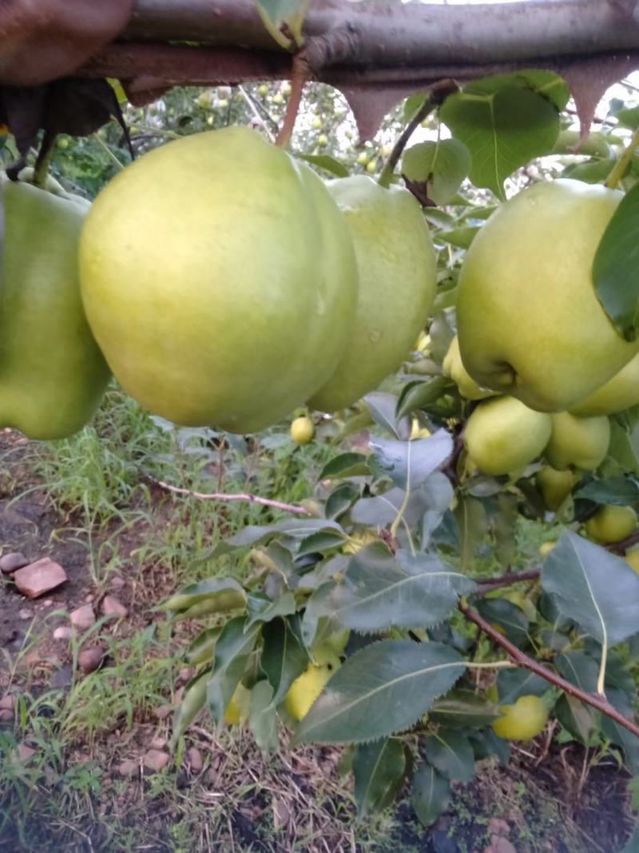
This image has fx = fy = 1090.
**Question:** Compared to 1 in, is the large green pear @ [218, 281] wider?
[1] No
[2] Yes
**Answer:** 2

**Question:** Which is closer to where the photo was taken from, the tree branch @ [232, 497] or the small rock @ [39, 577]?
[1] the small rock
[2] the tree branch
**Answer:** 2

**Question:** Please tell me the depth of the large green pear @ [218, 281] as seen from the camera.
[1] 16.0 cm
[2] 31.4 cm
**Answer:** 2

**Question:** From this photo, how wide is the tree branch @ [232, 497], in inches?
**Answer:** 0.2 in

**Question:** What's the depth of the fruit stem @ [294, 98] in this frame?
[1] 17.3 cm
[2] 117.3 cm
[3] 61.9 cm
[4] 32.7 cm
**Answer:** 4

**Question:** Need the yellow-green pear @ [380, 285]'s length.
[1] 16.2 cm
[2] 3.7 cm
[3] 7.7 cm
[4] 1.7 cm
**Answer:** 3

